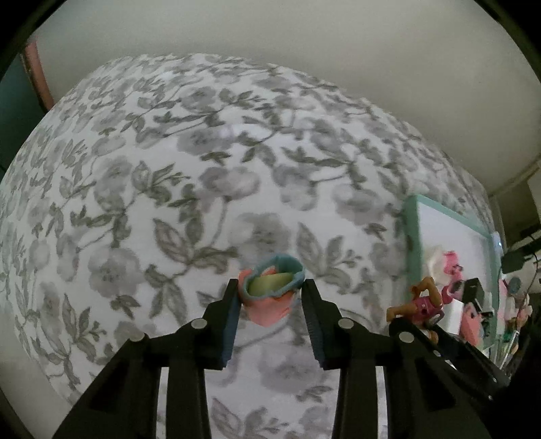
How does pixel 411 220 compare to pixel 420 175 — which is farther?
pixel 420 175

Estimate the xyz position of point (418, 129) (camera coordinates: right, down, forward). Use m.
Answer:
(0.355, -0.245, 0.358)

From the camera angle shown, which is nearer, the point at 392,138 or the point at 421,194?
the point at 421,194

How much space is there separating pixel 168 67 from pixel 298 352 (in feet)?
1.867

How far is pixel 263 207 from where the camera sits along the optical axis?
22.3 centimetres

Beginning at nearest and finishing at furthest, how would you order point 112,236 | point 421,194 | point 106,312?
point 106,312
point 112,236
point 421,194

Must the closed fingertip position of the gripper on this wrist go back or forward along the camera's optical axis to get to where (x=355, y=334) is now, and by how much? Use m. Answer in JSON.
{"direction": "back", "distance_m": 0.060}

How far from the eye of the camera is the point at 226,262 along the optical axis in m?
0.197

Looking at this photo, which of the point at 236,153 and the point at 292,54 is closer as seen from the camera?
the point at 236,153

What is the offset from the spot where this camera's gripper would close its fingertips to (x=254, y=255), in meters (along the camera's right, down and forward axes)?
(-0.014, -0.012, 0.073)

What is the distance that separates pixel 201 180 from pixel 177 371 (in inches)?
8.11

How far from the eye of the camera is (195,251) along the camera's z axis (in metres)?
0.195

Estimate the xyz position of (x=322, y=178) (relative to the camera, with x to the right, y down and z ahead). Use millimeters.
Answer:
(66, -67, 249)

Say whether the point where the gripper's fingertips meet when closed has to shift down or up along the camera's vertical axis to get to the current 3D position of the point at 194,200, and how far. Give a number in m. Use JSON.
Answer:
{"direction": "up", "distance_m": 0.069}

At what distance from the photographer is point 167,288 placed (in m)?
0.178

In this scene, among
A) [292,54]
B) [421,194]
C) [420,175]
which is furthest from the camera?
[292,54]

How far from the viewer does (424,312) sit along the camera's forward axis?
0.124m

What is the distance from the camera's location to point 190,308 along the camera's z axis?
176 millimetres

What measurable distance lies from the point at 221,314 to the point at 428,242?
0.298 m

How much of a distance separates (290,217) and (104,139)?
12.36 inches

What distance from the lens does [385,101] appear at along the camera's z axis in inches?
14.41

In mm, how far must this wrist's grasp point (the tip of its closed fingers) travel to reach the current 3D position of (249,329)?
75

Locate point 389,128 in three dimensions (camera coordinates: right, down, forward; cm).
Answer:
(23.7, -20.6, 32.5)

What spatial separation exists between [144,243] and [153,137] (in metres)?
0.156

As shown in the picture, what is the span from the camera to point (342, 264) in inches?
8.41

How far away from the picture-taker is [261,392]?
156 mm

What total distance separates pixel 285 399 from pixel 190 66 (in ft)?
1.924
